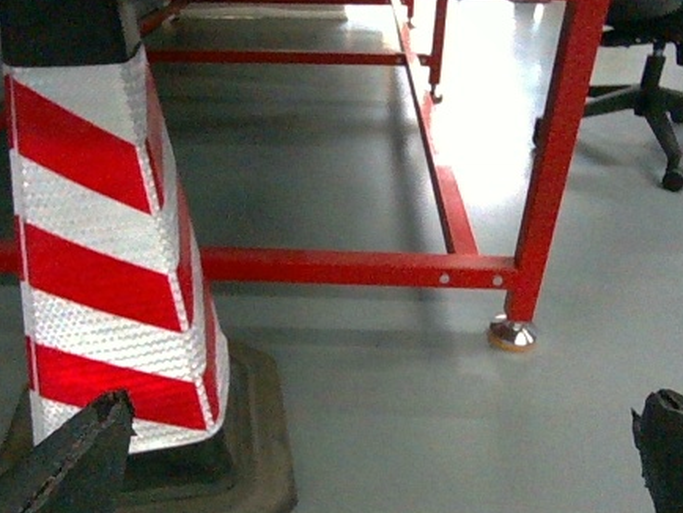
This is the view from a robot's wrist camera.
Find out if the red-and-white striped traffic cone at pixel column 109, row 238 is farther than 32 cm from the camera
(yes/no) Yes.
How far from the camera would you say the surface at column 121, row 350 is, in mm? The camera is 641 mm from the surface at column 121, row 350.
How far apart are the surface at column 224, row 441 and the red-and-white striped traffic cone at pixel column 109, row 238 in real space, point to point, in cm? Around 28 cm.
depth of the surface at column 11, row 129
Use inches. Close to 22 in.
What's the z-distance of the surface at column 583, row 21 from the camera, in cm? Somewhere near 77 cm.
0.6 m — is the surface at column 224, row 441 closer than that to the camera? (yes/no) No.
